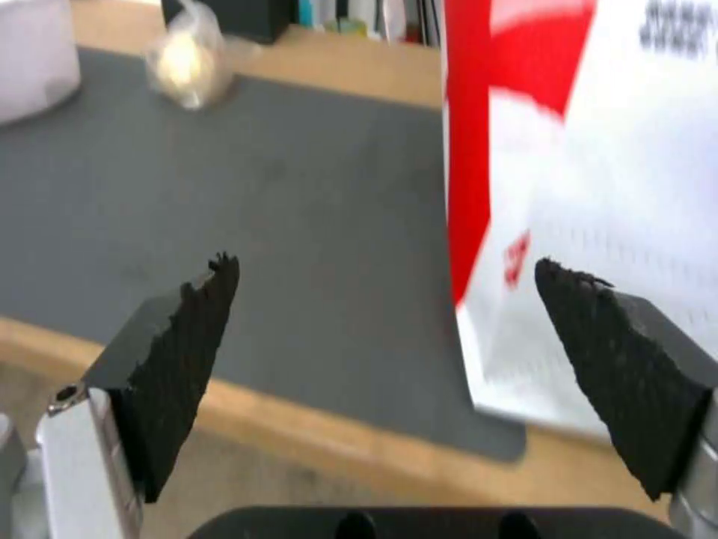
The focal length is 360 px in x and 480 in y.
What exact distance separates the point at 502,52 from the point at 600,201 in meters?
0.064

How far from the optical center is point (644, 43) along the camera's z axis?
0.435 feet

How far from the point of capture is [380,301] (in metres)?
0.296

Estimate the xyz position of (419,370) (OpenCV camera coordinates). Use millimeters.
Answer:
(42, 54, 256)

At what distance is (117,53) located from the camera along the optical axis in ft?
1.865

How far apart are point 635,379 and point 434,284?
22.6 cm

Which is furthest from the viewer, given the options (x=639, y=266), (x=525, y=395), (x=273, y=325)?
(x=273, y=325)

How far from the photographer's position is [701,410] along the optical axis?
0.073 m

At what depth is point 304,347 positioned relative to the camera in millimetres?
262

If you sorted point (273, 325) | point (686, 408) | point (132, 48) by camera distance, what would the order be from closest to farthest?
1. point (686, 408)
2. point (273, 325)
3. point (132, 48)

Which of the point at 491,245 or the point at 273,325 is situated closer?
the point at 491,245

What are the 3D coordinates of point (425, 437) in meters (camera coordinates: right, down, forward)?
(0.040, 0.078, 0.223)

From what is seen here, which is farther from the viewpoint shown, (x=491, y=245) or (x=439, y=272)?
(x=439, y=272)

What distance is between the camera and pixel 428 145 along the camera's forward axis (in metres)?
0.465

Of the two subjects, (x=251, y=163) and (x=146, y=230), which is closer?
(x=146, y=230)

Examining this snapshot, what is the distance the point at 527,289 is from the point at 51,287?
32.9 cm

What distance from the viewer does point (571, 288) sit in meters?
0.107

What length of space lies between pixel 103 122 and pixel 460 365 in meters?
0.453

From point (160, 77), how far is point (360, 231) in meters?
0.312

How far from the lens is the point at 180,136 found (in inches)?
16.82

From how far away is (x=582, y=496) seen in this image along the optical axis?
0.684 ft

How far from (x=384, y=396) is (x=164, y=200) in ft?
0.845

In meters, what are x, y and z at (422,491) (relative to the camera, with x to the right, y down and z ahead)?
(0.035, 0.096, 0.208)
